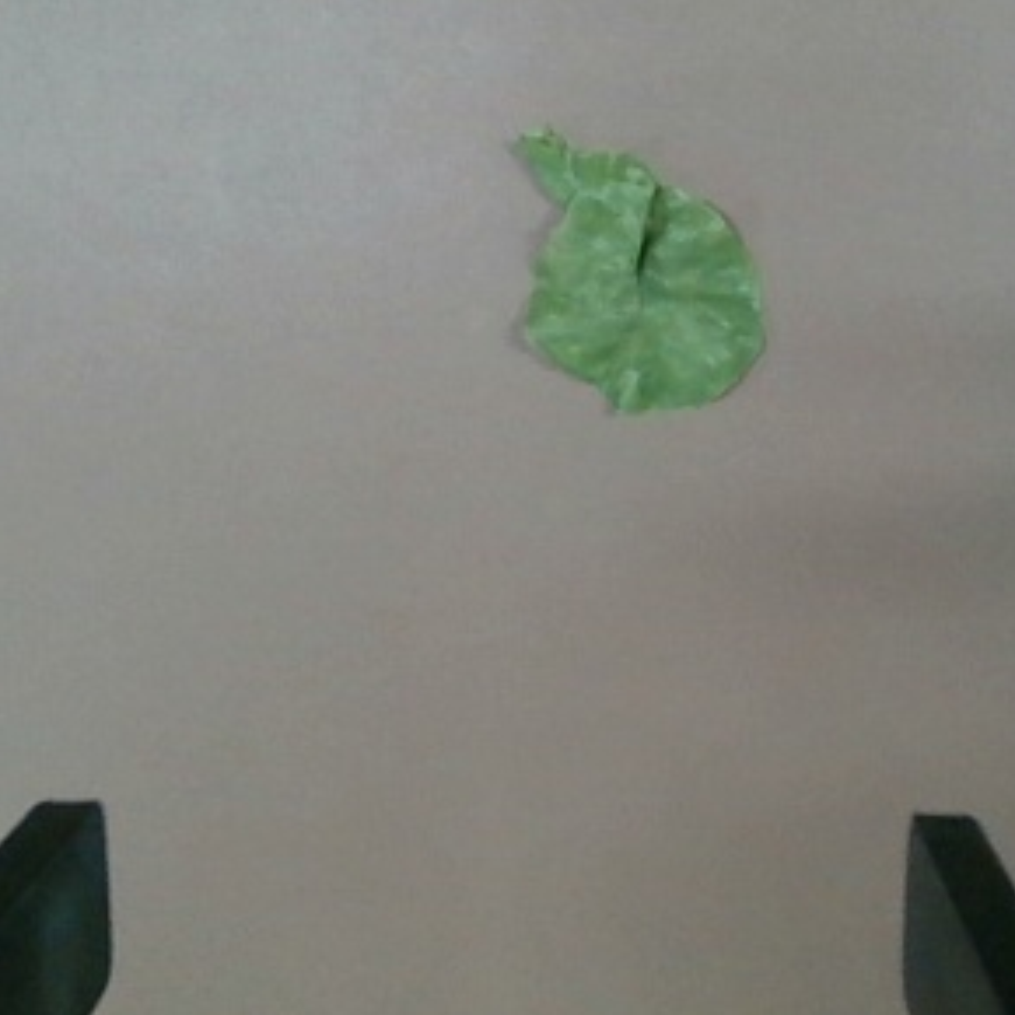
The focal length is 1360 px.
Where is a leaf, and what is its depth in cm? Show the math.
Position in the image: (649, 292)
Edge pixels: (638, 162), (647, 407)
Span in the image = √((647 - 638)² + (407 - 162)²) = 245 px
Real span ≈ 11.4 cm
Depth = focal length × real span / span in the image = 1360 × 11.4 / 245 = 63.3 cm
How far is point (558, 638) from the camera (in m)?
0.656
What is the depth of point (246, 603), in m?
0.655
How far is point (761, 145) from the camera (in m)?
0.627
